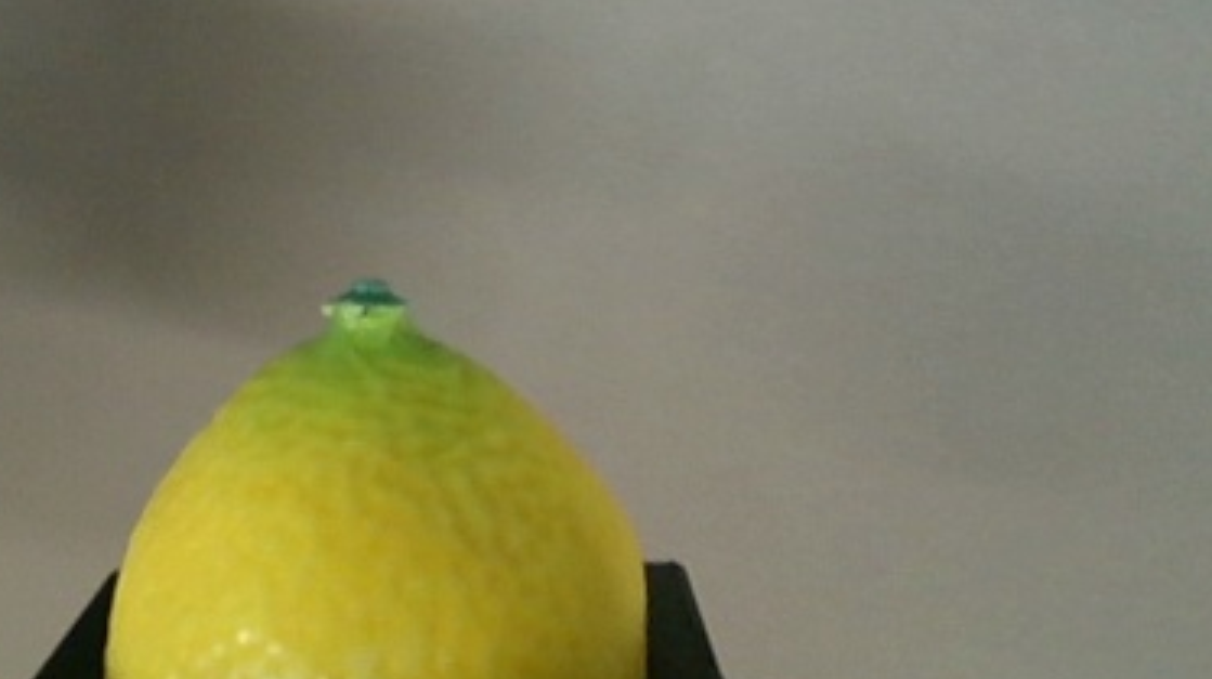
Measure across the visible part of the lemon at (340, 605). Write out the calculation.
True size ≈ 5.1 cm
Edges: (115, 605), (641, 605)
Size in pixels = 641 − 115 = 526 px
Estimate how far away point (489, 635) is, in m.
0.11
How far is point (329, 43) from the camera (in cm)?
28.6
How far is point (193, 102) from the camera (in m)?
0.29
